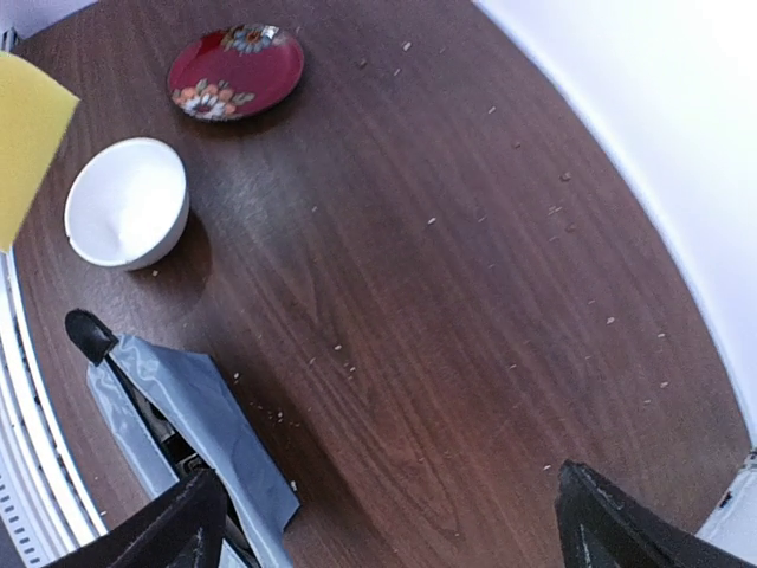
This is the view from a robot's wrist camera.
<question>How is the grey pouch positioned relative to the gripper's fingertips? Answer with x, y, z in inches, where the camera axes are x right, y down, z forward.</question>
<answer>(-4.6, 1.1, 4.9)</answer>
